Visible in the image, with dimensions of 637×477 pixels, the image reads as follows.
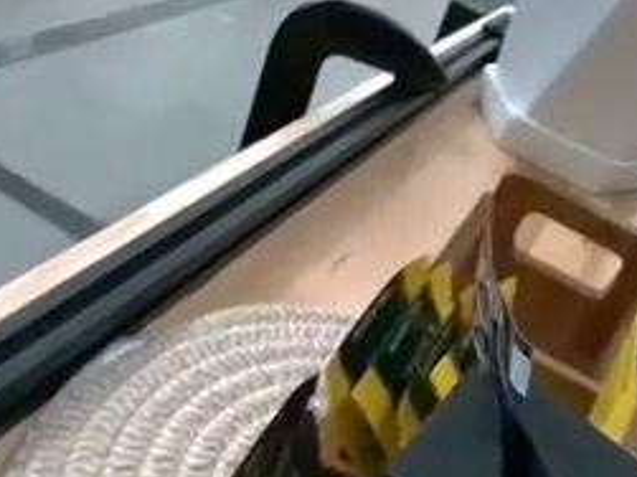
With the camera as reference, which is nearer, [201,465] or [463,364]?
[463,364]

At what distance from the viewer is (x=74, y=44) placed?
2342 millimetres

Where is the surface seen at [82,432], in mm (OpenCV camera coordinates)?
(-65, 54, 237)

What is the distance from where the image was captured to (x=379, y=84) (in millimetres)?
472

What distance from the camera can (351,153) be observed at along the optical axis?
1.361 ft

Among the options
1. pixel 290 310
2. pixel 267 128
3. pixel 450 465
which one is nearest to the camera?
pixel 450 465

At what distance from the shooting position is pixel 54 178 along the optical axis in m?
1.809

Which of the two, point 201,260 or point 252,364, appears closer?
point 252,364

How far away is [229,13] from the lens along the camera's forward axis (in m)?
2.838

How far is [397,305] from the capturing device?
214 millimetres

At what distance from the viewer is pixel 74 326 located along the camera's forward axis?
0.258 meters

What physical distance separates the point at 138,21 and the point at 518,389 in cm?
261.6

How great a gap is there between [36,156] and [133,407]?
1.715 meters

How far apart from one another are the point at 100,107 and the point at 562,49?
5.856 ft

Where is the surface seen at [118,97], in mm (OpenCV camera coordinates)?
(-490, -349, 2161)

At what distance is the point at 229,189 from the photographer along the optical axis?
343mm

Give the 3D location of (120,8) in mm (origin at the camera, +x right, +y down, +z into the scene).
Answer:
(-583, -689, 2620)

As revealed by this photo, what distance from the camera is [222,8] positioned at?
2.835m

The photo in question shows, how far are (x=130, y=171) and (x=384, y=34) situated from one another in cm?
150.2

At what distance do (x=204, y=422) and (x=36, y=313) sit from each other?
59mm

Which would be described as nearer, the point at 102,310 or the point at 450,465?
the point at 450,465

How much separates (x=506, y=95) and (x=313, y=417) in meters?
0.368

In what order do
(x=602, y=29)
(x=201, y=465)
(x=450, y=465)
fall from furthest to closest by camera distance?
(x=602, y=29) → (x=201, y=465) → (x=450, y=465)
